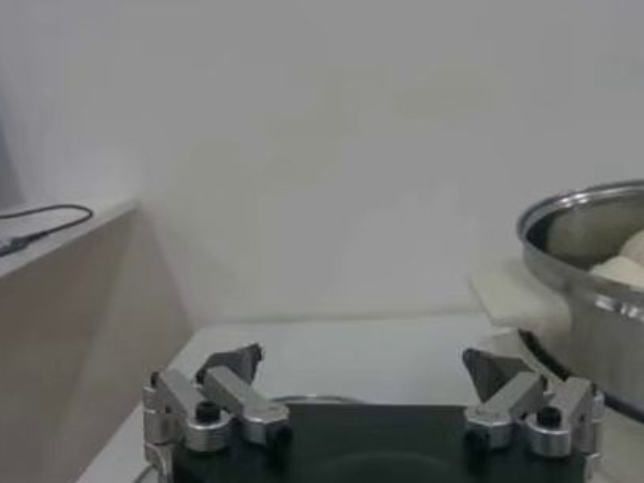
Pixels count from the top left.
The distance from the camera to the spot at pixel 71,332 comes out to 853 millimeters.
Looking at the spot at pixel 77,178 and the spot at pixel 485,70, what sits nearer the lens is the spot at pixel 485,70.
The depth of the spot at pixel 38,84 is 753 millimeters.
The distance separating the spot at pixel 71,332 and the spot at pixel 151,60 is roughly 452 millimeters.
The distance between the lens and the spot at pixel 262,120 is 711 millimeters.
